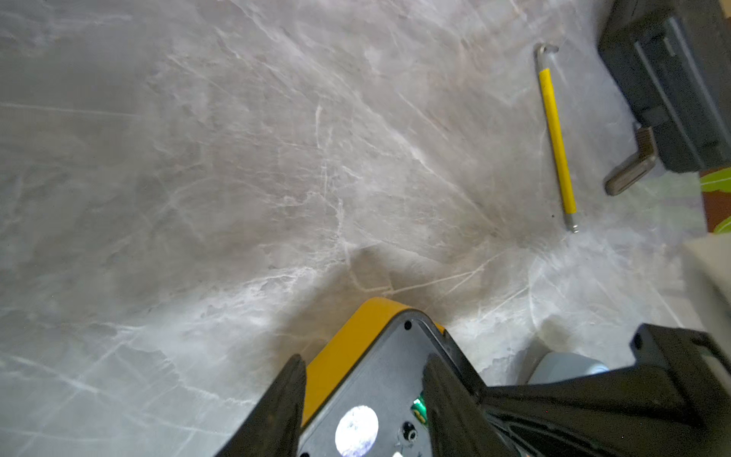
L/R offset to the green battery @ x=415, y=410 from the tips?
Right by 2.9cm
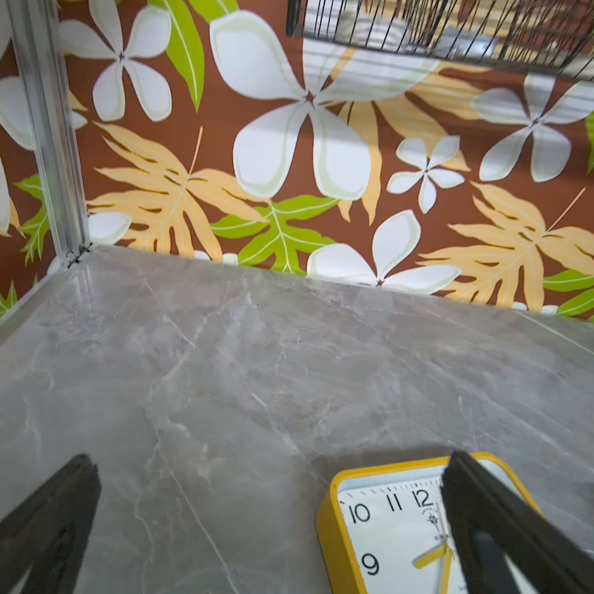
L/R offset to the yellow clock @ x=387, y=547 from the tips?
Right by 7.5cm
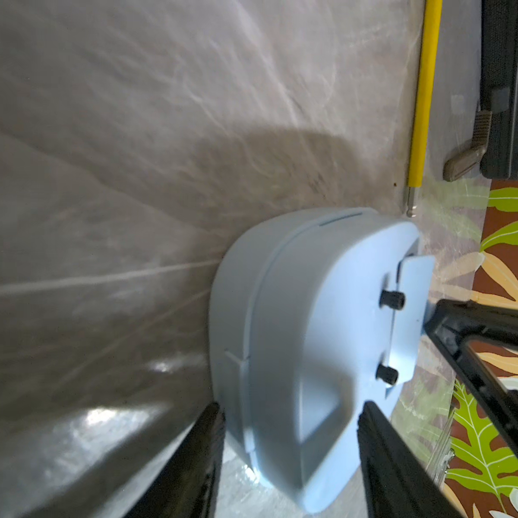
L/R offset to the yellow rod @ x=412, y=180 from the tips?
Right by 8.4cm
